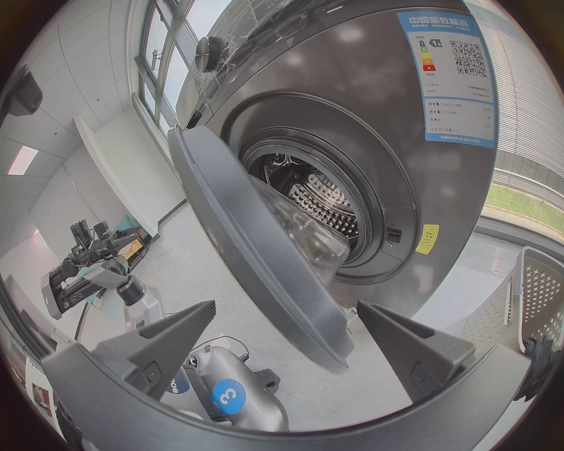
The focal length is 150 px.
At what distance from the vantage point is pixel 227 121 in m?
0.23

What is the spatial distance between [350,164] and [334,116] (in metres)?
0.06

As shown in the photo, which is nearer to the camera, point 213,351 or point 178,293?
point 213,351

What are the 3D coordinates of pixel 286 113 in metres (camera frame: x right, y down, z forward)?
(0.005, -0.138, 0.162)

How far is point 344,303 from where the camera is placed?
0.50m

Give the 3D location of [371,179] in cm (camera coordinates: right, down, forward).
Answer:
(10.4, -5.4, 16.0)

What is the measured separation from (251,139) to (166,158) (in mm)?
3738

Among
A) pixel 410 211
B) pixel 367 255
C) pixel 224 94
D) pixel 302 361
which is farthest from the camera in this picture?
pixel 302 361

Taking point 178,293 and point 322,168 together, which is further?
point 178,293

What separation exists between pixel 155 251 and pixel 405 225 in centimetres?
282.7

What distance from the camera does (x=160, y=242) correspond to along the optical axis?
2123 millimetres

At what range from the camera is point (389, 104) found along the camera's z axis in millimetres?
90

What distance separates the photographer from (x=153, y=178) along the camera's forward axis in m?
2.67

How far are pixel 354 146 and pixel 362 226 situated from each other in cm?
12.4

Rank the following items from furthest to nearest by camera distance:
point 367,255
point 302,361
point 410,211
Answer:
point 302,361
point 367,255
point 410,211

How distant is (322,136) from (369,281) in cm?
30.7

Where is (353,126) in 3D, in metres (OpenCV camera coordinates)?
(0.071, -0.098, 0.127)

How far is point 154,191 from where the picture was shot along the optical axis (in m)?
2.74

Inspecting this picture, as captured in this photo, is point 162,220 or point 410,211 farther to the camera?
point 162,220

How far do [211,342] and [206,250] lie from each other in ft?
2.83

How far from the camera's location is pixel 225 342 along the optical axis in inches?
23.59

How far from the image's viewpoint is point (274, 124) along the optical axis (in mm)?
186

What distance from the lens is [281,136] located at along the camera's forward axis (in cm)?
19.9
